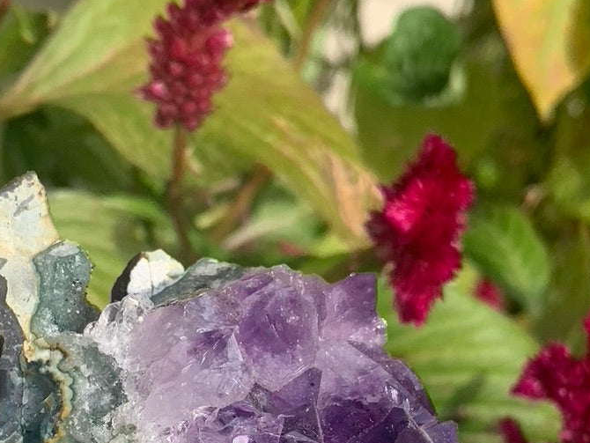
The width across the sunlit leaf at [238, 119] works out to 3.6 cm.
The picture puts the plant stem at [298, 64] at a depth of 30.2 cm.
